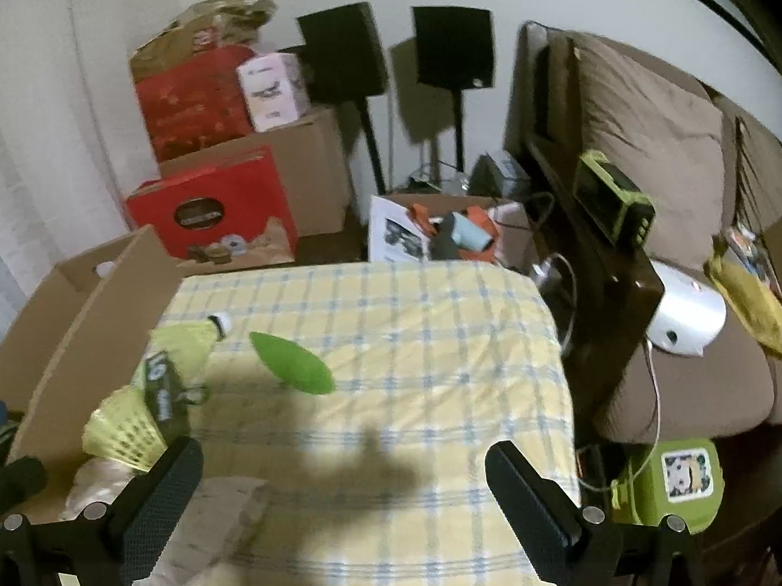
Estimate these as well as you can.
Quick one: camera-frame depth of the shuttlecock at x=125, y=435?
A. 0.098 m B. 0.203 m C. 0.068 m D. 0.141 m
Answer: B
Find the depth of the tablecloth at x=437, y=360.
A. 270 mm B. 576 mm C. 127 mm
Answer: A
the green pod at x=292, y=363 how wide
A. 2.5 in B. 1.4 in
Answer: B
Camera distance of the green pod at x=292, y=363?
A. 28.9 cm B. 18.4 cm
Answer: A
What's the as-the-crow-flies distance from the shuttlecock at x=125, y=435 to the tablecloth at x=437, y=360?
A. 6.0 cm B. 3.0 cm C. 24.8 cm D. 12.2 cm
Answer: C
